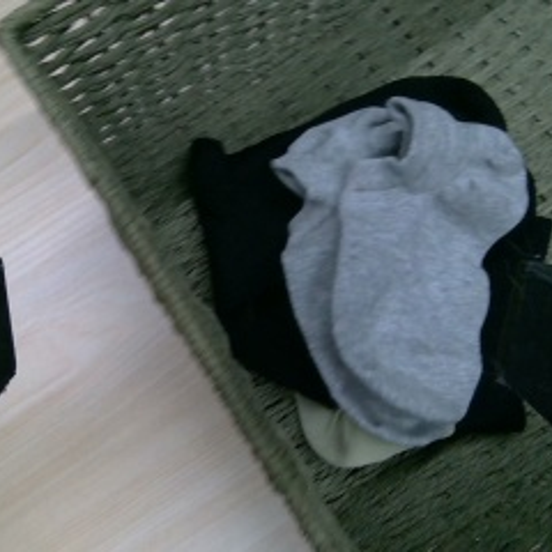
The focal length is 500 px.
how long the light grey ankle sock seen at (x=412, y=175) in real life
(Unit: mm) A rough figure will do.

130 millimeters

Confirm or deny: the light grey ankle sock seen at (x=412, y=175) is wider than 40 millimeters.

yep

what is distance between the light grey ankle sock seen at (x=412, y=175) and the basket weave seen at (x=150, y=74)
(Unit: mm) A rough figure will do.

126 millimeters

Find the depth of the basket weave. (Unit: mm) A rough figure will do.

231 millimeters

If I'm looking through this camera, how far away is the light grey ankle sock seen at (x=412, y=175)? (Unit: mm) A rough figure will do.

210 millimeters

